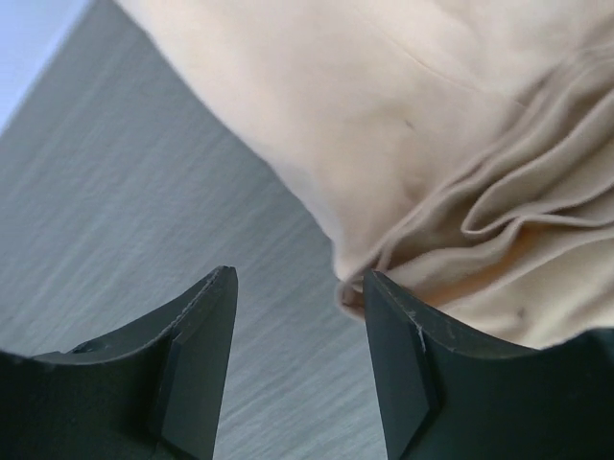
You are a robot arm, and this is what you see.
side offset from the fingertips to the tan cloth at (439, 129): Right by 2.7 inches.
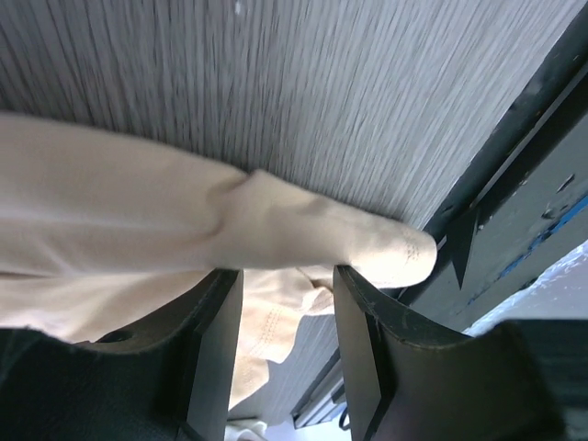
side offset from the fingertips to the tan cloth at (115, 220): Left by 2.1 inches.
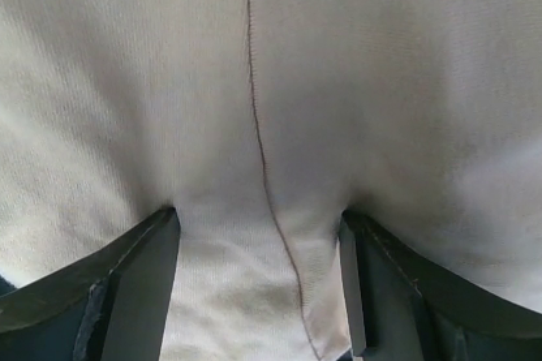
side offset from the fingertips to the tan cloth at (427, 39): Right by 1.5 inches.
